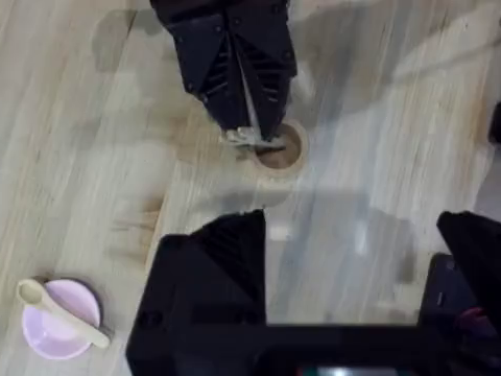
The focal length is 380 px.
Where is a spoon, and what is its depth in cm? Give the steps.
Pixel: (31, 291)
Endpoints: (18, 285), (109, 338)
Size in the image = √((109 - 18)² + (338 - 285)²) = 105 px
Real size ≈ 10.7 cm
Distance = focal length × real size / size in the image = 380 × 10.7 / 105 = 38.7 cm
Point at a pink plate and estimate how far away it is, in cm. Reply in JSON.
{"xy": [54, 339], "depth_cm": 38.5}
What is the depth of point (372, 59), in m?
0.413
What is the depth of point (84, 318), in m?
0.382
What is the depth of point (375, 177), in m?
0.400
